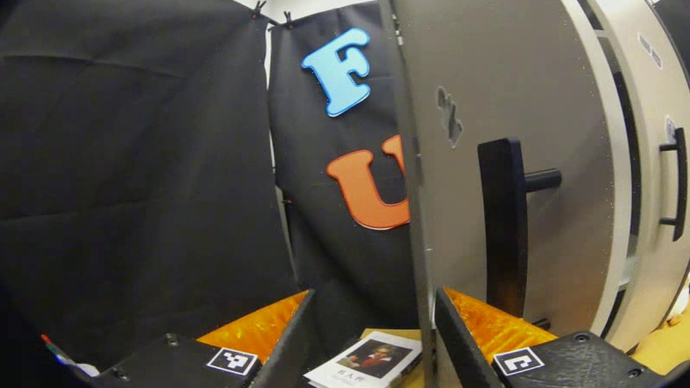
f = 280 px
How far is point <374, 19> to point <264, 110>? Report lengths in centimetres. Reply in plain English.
56.3 cm
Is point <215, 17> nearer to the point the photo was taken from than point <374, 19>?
yes
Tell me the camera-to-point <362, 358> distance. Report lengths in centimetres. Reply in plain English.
About 54.0 cm.
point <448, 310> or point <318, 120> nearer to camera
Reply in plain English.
Closer: point <448, 310>
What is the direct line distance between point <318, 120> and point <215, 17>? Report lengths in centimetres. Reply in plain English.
Approximately 57.4 cm.
